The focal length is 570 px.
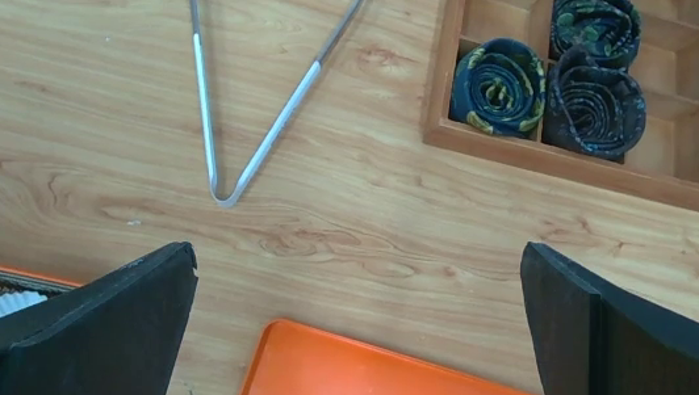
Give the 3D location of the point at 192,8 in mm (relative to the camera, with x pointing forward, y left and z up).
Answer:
(504, 139, 168)

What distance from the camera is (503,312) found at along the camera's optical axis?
1.571 feet

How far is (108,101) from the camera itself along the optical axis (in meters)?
0.474

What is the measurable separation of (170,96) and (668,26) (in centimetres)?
47.9

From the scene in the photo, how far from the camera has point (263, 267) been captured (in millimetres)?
459

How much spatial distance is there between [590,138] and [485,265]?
147 millimetres

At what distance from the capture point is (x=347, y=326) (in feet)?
1.499

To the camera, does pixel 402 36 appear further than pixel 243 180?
Yes

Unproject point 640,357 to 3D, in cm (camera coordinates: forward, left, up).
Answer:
(8.1, -4.3, -2.4)

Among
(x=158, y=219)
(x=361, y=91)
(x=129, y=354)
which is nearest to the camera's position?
(x=129, y=354)

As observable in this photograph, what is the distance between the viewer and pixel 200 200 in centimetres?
46.5

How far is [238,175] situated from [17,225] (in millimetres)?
168

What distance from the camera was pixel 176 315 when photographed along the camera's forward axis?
0.141m

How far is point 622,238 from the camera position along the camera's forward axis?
515 millimetres

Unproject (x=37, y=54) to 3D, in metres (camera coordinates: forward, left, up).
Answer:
(0.475, 0.258, 0.119)

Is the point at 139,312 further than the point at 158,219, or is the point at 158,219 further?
the point at 158,219

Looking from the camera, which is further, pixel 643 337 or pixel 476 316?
pixel 476 316

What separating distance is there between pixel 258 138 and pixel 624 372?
1.392 feet

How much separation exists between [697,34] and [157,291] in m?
0.593

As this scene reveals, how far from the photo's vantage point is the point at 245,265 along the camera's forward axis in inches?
18.00

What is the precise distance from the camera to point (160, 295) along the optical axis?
0.130 metres

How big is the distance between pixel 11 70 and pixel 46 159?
0.083m

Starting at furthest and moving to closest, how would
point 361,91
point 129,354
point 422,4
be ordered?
point 422,4 > point 361,91 > point 129,354
